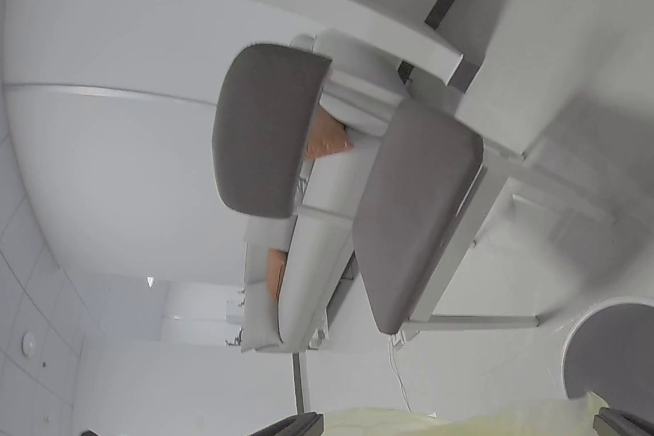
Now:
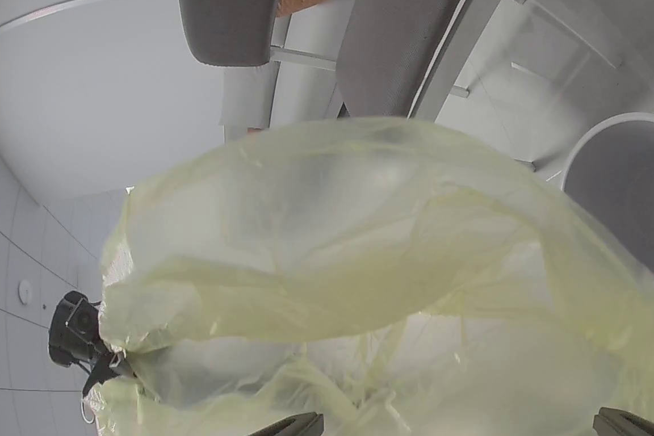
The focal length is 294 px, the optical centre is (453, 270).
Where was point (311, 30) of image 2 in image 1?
[332, 183]
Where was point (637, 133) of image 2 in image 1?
[631, 309]
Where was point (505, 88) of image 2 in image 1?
[508, 244]
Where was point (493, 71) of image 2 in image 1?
[498, 224]
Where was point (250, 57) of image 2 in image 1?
[273, 211]
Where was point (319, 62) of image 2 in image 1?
[336, 219]
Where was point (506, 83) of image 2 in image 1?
[509, 239]
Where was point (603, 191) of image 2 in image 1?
[604, 356]
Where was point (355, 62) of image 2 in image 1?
[369, 233]
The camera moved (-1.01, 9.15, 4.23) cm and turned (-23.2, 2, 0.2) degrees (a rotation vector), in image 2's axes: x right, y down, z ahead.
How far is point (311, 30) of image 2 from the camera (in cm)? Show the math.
Match in image 1: (332, 183)
Lens distortion: too large to triangulate
Depth by eye ~ 90.4 cm
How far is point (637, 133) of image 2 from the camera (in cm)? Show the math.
Match in image 1: (631, 309)
Lens distortion: too large to triangulate
Depth by eye ~ 36.4 cm
